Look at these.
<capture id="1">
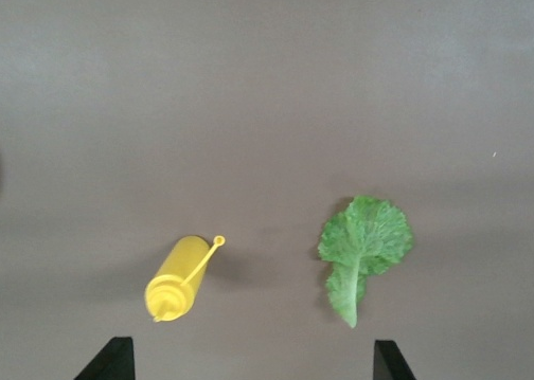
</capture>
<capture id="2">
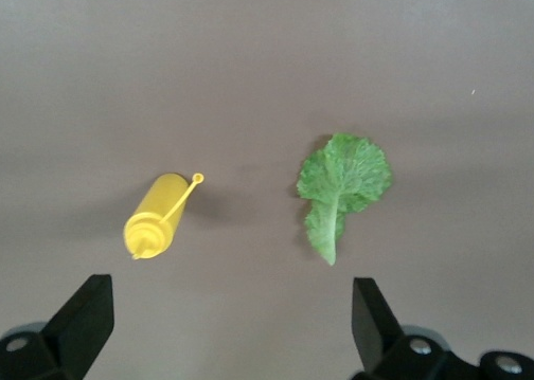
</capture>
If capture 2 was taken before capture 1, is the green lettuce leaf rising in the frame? no
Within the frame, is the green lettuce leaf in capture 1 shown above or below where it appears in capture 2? below
